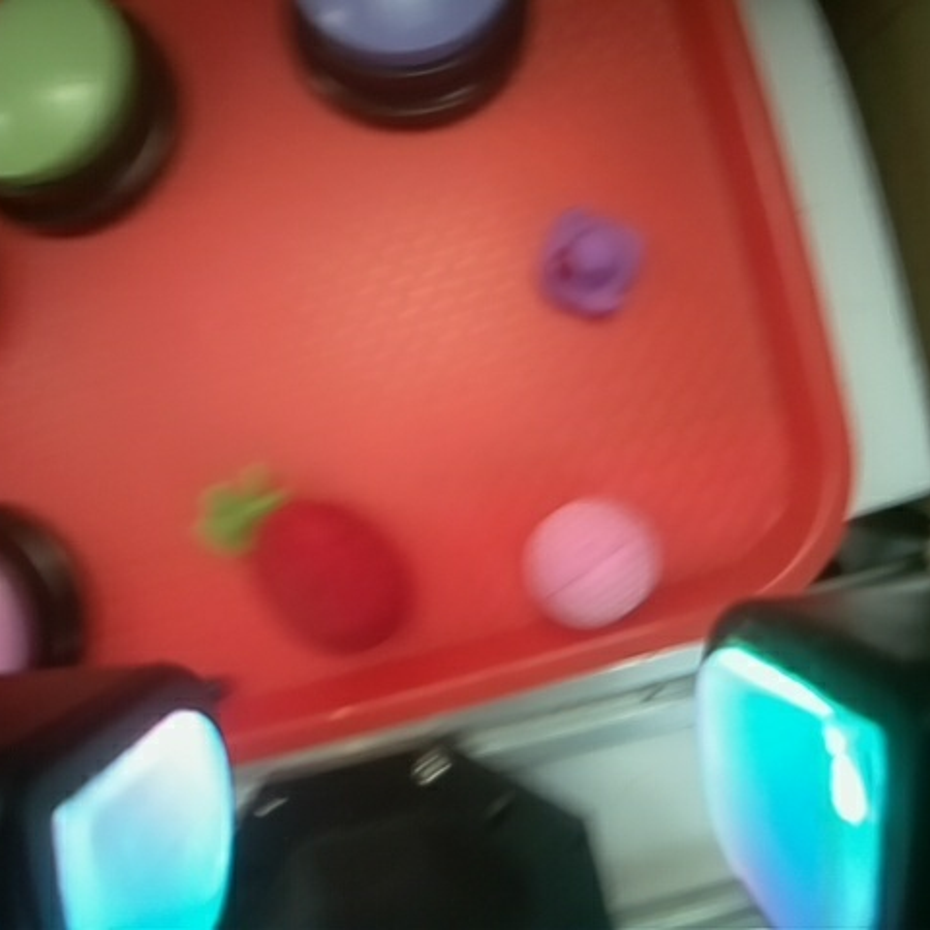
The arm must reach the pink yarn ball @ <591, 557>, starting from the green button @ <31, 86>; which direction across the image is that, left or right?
Right
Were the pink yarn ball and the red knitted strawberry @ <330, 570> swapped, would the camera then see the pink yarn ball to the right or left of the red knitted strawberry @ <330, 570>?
Left
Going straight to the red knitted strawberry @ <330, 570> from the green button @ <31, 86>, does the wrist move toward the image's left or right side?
Right
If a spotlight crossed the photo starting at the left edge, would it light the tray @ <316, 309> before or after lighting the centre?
Before
